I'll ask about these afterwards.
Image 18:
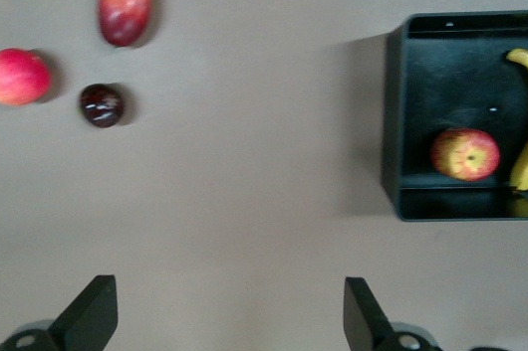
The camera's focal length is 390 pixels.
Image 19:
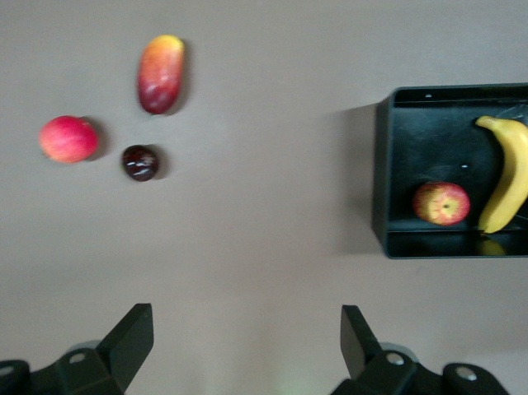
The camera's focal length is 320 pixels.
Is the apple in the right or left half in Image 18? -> Right
